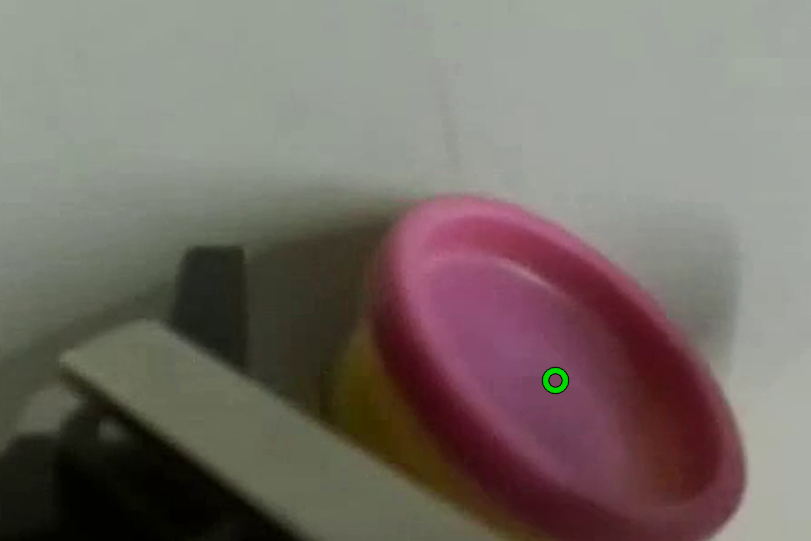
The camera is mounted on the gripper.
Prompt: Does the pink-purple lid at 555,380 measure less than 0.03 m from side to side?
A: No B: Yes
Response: A: No

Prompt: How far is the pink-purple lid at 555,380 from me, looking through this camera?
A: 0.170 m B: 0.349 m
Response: A: 0.170 m

